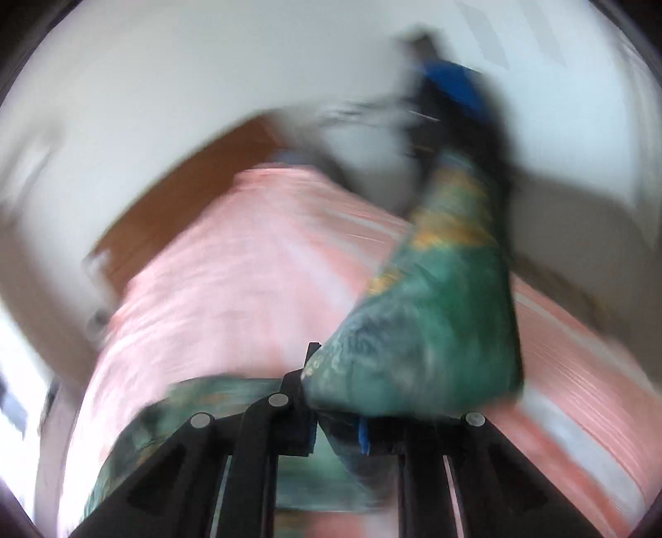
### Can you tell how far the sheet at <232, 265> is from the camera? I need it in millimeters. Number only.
889

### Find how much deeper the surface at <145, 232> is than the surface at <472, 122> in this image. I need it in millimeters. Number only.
305

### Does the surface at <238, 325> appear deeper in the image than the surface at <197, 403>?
Yes.

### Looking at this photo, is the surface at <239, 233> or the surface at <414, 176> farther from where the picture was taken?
surface at <414, 176>

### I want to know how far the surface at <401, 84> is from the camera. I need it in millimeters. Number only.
1690

